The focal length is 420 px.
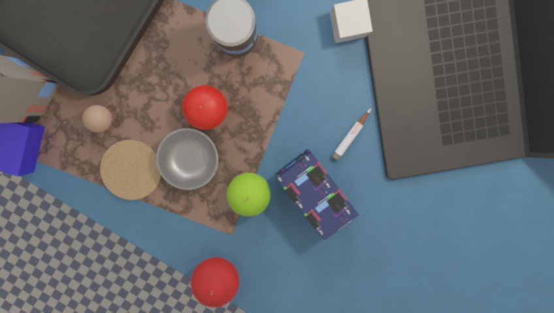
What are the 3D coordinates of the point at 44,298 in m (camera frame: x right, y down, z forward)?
(-0.747, 0.457, 1.351)

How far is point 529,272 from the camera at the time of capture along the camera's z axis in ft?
2.385

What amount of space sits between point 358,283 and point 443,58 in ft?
1.318

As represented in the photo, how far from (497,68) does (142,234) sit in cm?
64.4

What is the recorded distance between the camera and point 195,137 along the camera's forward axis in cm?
68.2

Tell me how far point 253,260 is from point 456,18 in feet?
1.692

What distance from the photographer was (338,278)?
72.2 centimetres

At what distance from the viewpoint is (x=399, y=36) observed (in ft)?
2.197

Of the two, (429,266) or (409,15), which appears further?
(429,266)

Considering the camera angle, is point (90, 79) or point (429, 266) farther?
point (429, 266)

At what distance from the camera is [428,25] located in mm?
668

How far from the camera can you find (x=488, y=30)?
2.202 ft

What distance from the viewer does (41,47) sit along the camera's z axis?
0.670m

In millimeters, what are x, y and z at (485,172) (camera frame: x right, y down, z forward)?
(350, 27, 707)

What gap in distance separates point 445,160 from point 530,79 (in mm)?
179

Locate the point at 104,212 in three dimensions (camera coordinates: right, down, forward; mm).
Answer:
(-288, 94, 704)

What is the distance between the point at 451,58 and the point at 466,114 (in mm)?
94

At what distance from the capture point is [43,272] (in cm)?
134.2

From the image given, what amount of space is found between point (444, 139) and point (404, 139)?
0.065m

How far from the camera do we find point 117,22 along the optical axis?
2.192 ft
